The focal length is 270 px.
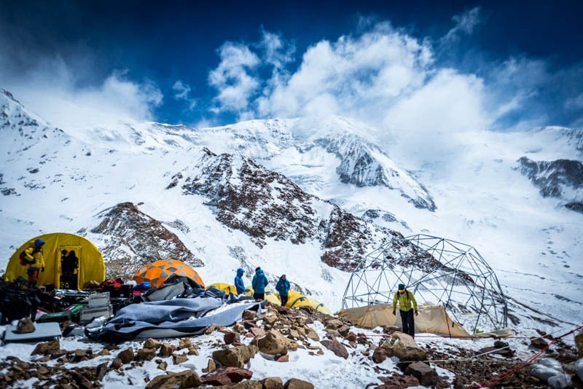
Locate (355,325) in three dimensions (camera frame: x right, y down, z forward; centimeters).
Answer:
(224, 461, 962)

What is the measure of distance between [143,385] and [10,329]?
280 cm

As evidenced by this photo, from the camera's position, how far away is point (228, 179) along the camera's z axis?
1576 inches

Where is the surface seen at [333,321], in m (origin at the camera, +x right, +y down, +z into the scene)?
(1.08, 3.29, 7.09)

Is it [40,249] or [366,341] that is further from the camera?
[40,249]

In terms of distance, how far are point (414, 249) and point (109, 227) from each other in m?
36.2

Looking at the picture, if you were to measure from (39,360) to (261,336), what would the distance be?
3297 millimetres

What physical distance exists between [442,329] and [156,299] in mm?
9065

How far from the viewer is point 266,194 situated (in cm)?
4216

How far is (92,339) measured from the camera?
4.97 metres

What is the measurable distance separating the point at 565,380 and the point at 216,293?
278 inches

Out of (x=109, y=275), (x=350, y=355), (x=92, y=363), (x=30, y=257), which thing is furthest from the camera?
(x=109, y=275)

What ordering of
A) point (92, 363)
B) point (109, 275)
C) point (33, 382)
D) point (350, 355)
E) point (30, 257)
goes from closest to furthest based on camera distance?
point (33, 382)
point (92, 363)
point (350, 355)
point (30, 257)
point (109, 275)

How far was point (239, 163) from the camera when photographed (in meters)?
45.1

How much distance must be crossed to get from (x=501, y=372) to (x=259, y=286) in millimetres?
7493

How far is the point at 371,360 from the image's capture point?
5.16 metres

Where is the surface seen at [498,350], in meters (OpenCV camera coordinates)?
(4.87, 3.67, 6.45)

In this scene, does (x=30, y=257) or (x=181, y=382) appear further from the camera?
(x=30, y=257)

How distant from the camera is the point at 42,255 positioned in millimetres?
8445

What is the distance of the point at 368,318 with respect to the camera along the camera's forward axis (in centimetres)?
1033

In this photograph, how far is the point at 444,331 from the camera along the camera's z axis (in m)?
9.20

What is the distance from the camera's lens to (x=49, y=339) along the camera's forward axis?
15.2 ft

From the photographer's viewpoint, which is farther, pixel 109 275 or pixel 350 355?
pixel 109 275
